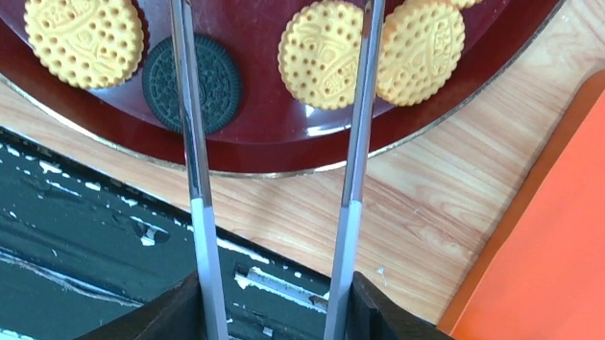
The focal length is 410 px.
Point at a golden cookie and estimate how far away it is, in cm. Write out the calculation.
Position in the image: (86, 36)
Edge pixels: (31, 44), (143, 44)
Size in pixels = 143 - 31 = 112 px
Real size ≈ 4.7 cm
Distance from the camera = focal length · real size / size in pixels = 410 · 4.7 / 112 = 17.2 cm
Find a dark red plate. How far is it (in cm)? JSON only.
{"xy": [284, 138], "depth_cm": 21.6}
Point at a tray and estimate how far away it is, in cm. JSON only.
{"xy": [584, 279], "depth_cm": 28.3}
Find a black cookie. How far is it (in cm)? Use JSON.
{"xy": [220, 79], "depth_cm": 19.0}
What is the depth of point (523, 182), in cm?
24.6
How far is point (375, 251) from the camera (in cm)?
25.9
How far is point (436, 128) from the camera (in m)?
0.23
